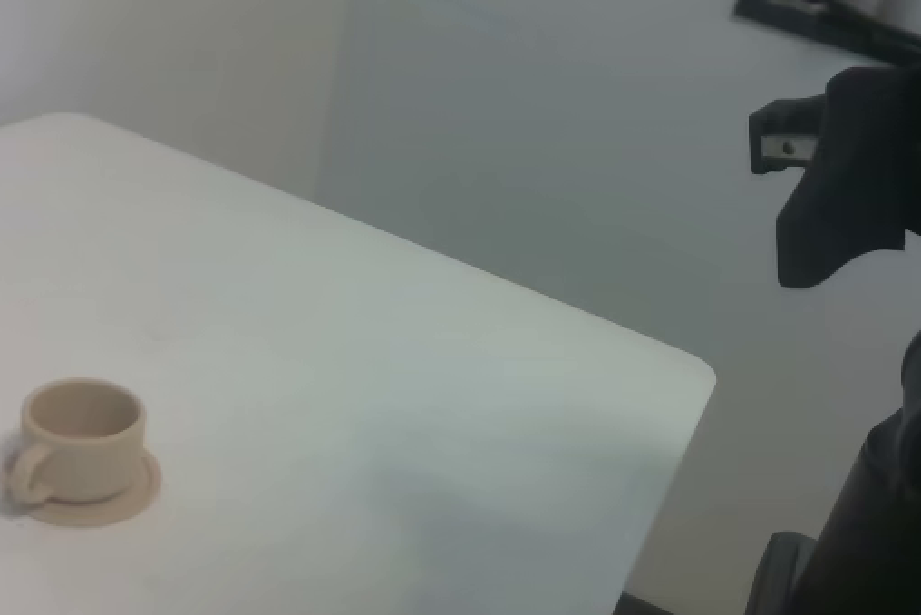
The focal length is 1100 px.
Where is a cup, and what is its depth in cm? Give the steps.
Location: (84, 425)
Endpoints: (77, 380), (77, 503)
Apparent span = 503 - 380 = 123 px
Real span: about 5.6 cm
Distance = focal length * real span / apparent span = 1100 * 5.6 / 123 = 50.1 cm
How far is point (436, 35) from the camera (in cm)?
114.3
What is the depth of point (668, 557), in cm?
140.6
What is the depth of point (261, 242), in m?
0.762
